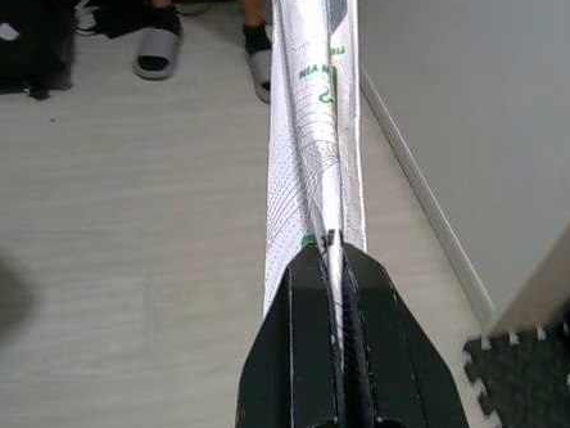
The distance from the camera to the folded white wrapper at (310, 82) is 12 centimetres.
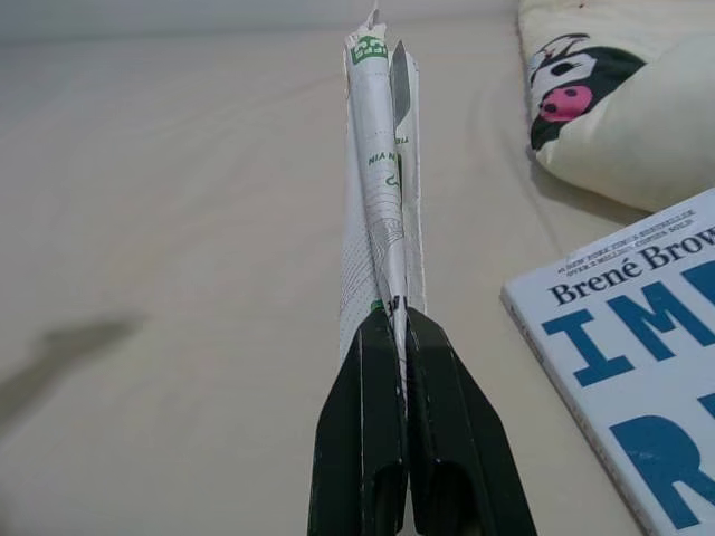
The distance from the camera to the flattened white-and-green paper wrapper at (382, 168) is 13 centimetres.
